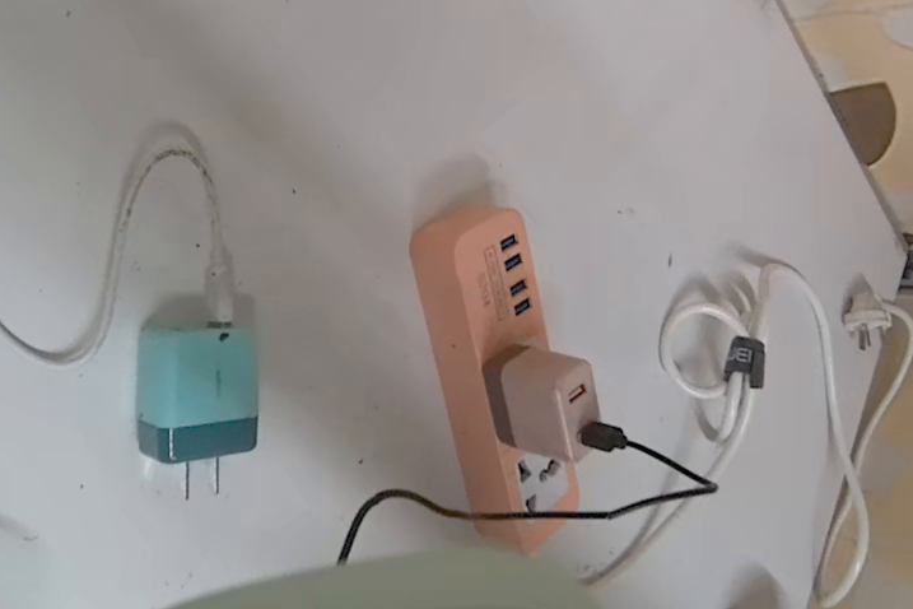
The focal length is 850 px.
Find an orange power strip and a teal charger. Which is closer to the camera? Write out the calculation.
Orange power strip: at (478, 282), depth ≈ 39.1 cm
Teal charger: at (198, 367), depth ≈ 30.9 cm
Comparison: 30.9 < 39.1
Closer: teal charger
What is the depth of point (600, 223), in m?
0.49
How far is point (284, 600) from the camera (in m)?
0.09
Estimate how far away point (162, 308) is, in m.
0.33
